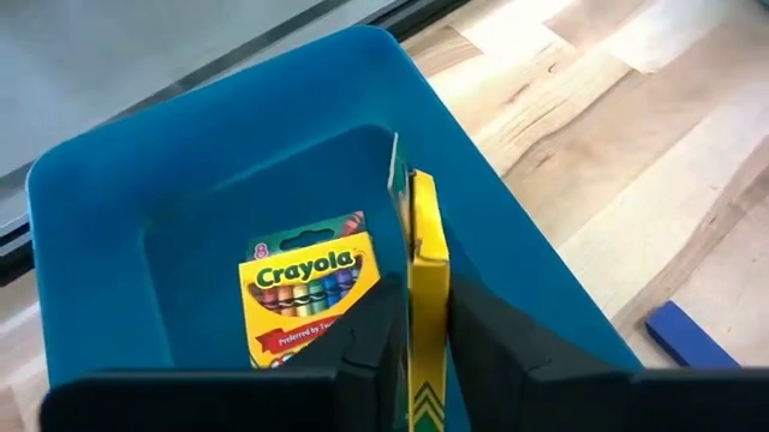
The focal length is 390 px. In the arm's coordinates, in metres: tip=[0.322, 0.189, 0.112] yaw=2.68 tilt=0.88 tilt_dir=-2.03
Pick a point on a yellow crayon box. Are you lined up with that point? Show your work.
Yellow crayon box: at (428, 289)
Spot straight below the gripper: (423, 287)
Error right in the image ~ -0.001 m
Error up in the image ~ -0.007 m
Image right, in the arm's axes = (cos(yaw), sin(yaw)) = (cos(2.68), sin(2.68)) = (-0.895, 0.445)
Image up, in the arm's axes = (-sin(yaw), cos(yaw)) = (-0.445, -0.895)
Move = error right * image right + error up * image up = -0.001 * (-0.895, 0.445) + (-0.007) * (-0.445, -0.895) = (0.004, 0.006) m
New position = tip + move = (0.322, 0.189) + (0.004, 0.006) = (0.326, 0.195) m
Length of the move = sqrt(0.004**2 + 0.006**2) = 0.007 m
Lined up (within 0.02 m)? 0.007 < 0.02, so yes
